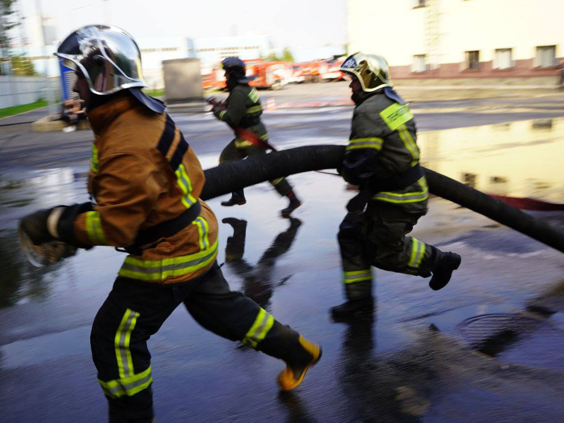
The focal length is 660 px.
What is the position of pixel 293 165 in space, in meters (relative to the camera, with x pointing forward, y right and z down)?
(4.30, 0.07, -0.30)

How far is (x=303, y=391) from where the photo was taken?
11.1 feet

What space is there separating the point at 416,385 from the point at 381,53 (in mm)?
36148

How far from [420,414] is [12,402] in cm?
206

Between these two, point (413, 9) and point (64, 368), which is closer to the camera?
point (64, 368)

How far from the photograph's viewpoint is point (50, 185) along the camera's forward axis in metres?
9.93

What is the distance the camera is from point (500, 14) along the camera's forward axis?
102 ft

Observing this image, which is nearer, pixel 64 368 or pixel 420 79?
pixel 64 368

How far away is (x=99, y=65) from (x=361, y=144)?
6.09ft

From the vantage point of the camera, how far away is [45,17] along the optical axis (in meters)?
46.0

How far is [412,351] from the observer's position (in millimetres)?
3740

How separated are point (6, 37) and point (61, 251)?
37007mm

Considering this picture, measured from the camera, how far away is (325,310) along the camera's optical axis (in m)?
4.44

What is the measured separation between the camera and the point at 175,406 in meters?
3.26

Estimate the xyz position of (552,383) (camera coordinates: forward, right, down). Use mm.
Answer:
(3286, 1356, 859)

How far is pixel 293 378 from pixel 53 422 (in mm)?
1176

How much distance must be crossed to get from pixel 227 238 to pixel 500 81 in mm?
27413

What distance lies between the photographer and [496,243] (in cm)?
569

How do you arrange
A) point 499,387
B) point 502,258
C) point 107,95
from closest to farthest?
point 107,95 < point 499,387 < point 502,258

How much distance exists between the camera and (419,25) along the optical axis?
34819mm

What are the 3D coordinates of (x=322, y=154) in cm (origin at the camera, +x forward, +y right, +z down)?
(430, 26, -37)

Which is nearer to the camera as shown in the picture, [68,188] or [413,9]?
[68,188]

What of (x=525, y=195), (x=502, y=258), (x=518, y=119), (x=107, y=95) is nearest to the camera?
(x=107, y=95)
